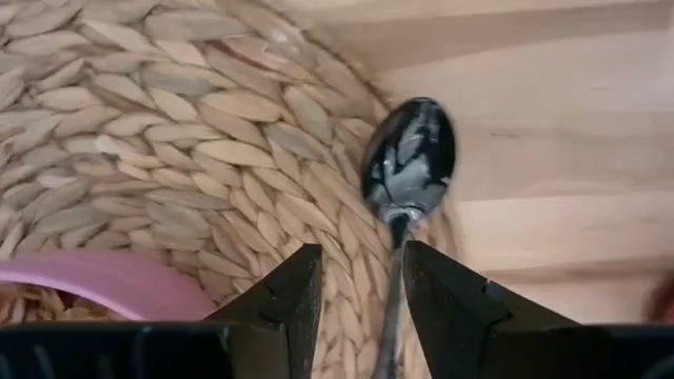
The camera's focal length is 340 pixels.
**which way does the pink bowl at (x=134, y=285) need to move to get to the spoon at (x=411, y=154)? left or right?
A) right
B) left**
A) right

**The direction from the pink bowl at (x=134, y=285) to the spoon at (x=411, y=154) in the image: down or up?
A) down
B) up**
B) up

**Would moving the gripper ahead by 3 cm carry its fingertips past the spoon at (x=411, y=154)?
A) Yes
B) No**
B) No

